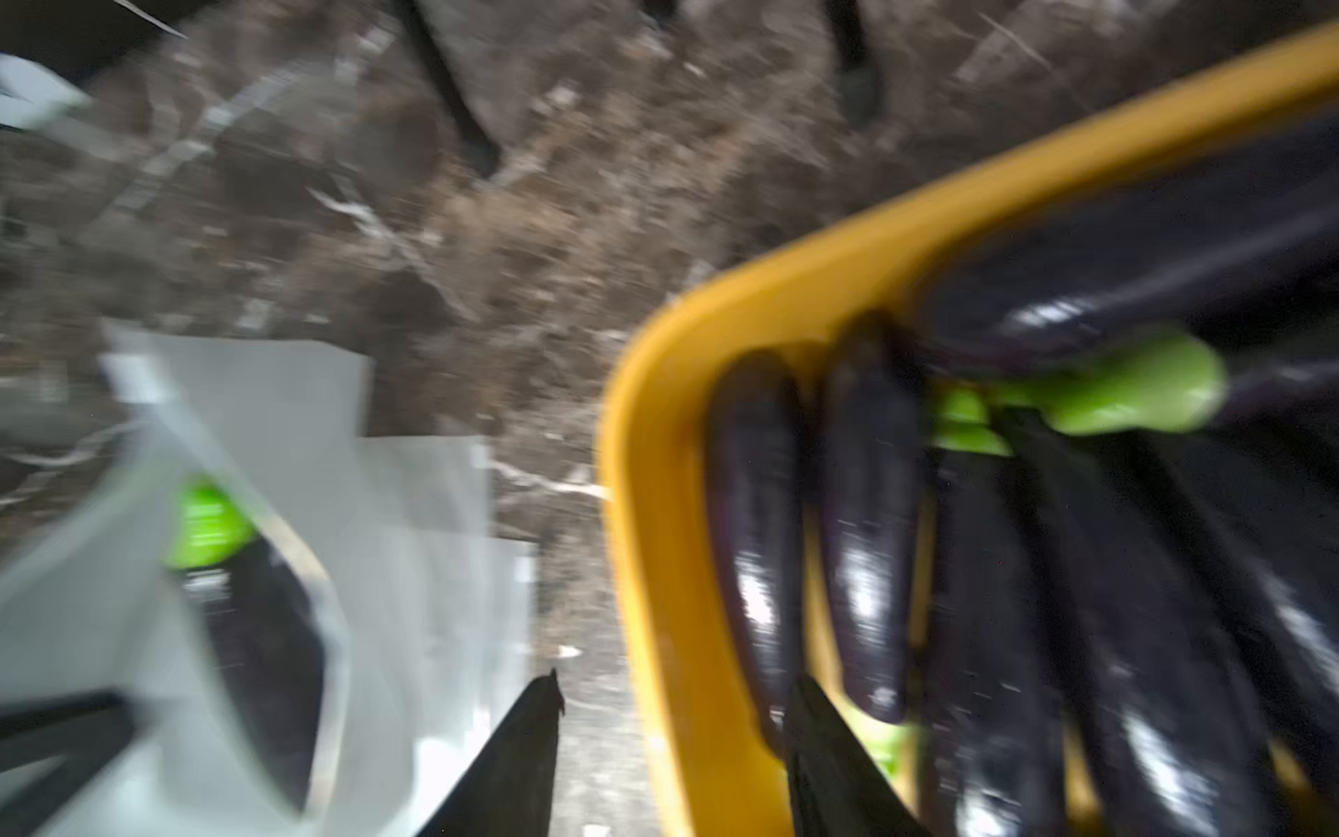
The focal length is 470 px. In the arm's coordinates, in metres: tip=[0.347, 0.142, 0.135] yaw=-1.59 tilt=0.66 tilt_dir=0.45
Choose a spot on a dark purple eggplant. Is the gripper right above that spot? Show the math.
Dark purple eggplant: at (876, 416)
Where the gripper would land: (736, 609)
Offset right in the picture ≈ 0.047 m
Offset up in the picture ≈ 0.062 m
Picture right, in the arm's axes = (cos(yaw), sin(yaw)) = (cos(-1.59), sin(-1.59)) = (-0.019, -1.000)
Picture up, in the arm's axes = (-sin(yaw), cos(yaw)) = (1.000, -0.019)
Move = offset right × picture right + offset up × picture up = 0.047 × (-0.019, -1.000) + 0.062 × (1.000, -0.019) = (0.061, -0.048) m
Target = tip + move = (0.347, 0.142) + (0.061, -0.048) = (0.408, 0.094) m
Length of the move = √(0.061² + (-0.048)²) = 0.078 m
Lined up (within 0.02 m)? 0.078 ≥ 0.02, so no
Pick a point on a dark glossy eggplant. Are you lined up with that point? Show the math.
Dark glossy eggplant: at (992, 751)
Where the gripper would land: (736, 609)
Offset right in the picture ≈ 0.078 m
Offset up in the picture ≈ -0.035 m
Picture right, in the arm's axes = (cos(yaw), sin(yaw)) = (cos(-1.59), sin(-1.59)) = (-0.019, -1.000)
Picture up, in the arm's axes = (-sin(yaw), cos(yaw)) = (1.000, -0.019)
Move = offset right × picture right + offset up × picture up = 0.078 × (-0.019, -1.000) + (-0.035) × (1.000, -0.019) = (-0.036, -0.077) m
Target = tip + move = (0.347, 0.142) + (-0.036, -0.077) = (0.311, 0.065) m
Length of the move = √((-0.036)² + (-0.077)²) = 0.085 m
Lined up (within 0.02 m)? 0.085 ≥ 0.02, so no
